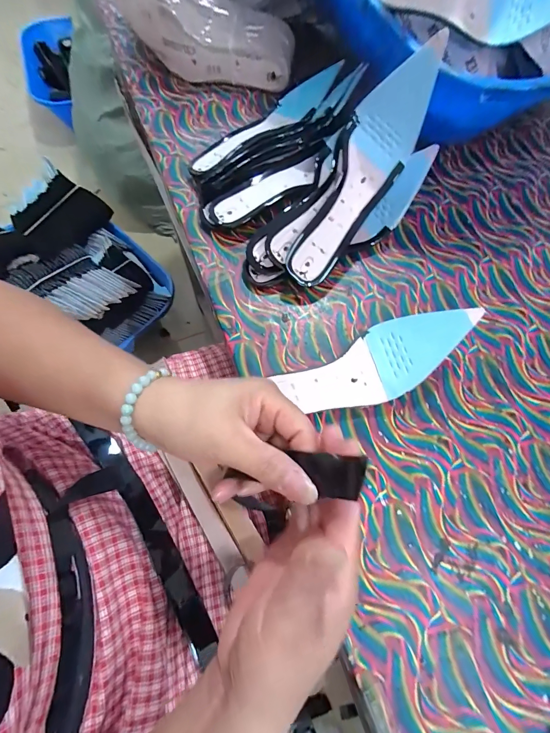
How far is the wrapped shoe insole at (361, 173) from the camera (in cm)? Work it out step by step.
Edge pixels: (446, 28), (292, 278)
Physical span ≈ 31.8 cm
Span in the image = √((446 − 292)² + (278 − 28)²) = 294 px
Focal length ≈ 340 px
Distance from the camera = focal length × physical span ÷ span in the image = 340 × 31.8 ÷ 294 = 36.8 cm
